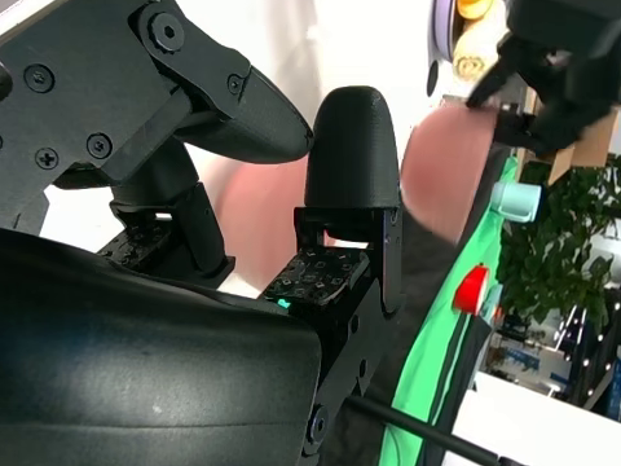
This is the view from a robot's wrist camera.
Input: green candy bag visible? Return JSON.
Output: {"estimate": false}
